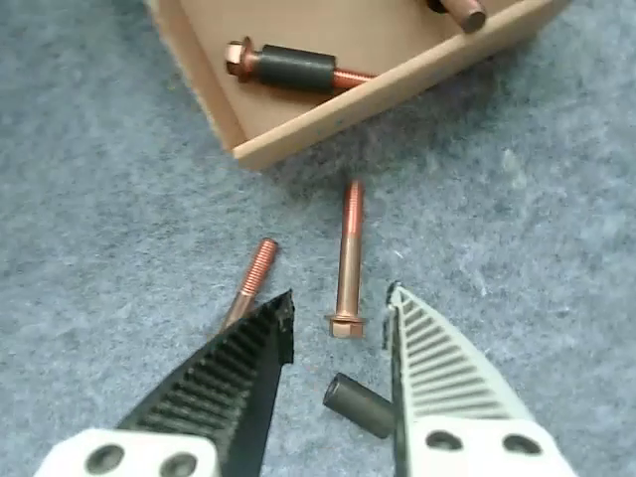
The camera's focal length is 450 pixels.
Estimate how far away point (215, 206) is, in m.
0.23
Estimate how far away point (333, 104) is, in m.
0.17
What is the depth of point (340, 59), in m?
0.22
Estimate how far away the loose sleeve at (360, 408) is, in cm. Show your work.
Physical span ≈ 1.7 cm
Edge pixels: (353, 422), (371, 391)
Apparent span = √((371 − 353)² + (422 − 391)²) = 36 px
Distance = focal length × physical span / apparent span = 450 × 1.7 / 36 = 21.2 cm
